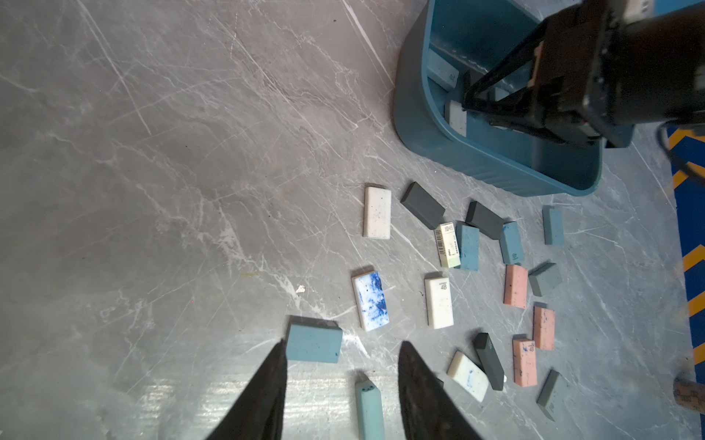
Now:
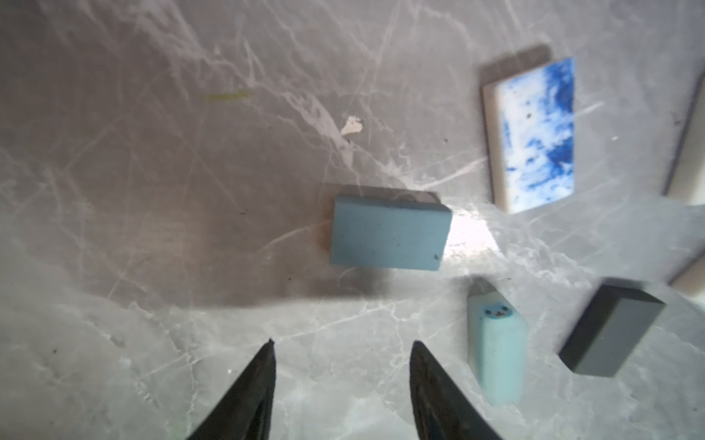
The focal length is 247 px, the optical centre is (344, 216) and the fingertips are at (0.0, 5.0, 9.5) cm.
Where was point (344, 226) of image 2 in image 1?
[293, 337]
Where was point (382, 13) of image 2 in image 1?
[315, 250]
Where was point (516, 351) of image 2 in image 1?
[378, 412]
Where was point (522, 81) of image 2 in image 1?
[363, 278]
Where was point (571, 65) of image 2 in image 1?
[378, 274]
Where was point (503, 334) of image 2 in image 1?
[370, 401]
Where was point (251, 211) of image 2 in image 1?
[245, 329]
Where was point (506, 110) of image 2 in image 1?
[359, 287]
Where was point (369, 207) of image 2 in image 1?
[306, 327]
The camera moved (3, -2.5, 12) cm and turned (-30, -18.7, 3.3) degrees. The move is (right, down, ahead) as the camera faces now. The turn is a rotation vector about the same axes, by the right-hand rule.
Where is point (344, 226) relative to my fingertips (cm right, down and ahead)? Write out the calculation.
Same point in image 1: (293, 337)
Lens distortion: small
Corrected for the turn = (293, 337) rotated by (30, 18.7, -3.3) degrees = (380, 198)
Shift in x = 380 − 344 = 36 px
Pixels from centre = 380 − 344 = 36 px
Depth = (focal length × move right − pixels from centre × move ahead) / shift = (247 × 3 − 36 × 12) / 36 = (741 − 432) / 36 = 309 / 36 = 8.6 cm
Right of the camera = (x − centre x) × depth / focal length = (344 − 344) × 8.6 / 247 = 0.0 cm
Down from the camera = (y − centre y) × depth / focal length = (226 − 216) × 8.6 / 247 = 0.3 cm
Offset = (right, down, depth) − fingertips = (0.0, 0.3, 8.6) − (0.0, 5.0, 9.5) = (0.0, -4.7, -0.9) cm
If I closed now, would that point be between the fingertips? no
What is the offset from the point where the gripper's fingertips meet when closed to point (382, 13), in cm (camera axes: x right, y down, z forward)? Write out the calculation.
Same point in image 1: (315, 250)
Lens distortion: small, but non-square pixels can throw off triangulation
Depth by eye ≈ 7.7 cm
Right of the camera ≈ 1.2 cm
Down from the camera ≈ -5.9 cm
Offset = (right, down, depth) − fingertips = (1.2, -5.9, 7.7) − (0.0, 5.0, 9.5) = (1.2, -10.9, -1.8) cm
If I closed now, would that point be between the fingertips? no
